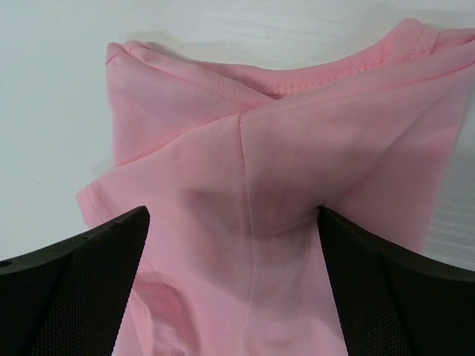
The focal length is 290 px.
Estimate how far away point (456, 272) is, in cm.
6.9
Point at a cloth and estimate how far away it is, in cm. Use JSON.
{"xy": [297, 133], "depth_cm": 13.5}
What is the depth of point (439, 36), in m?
0.12
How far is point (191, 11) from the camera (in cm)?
16.0
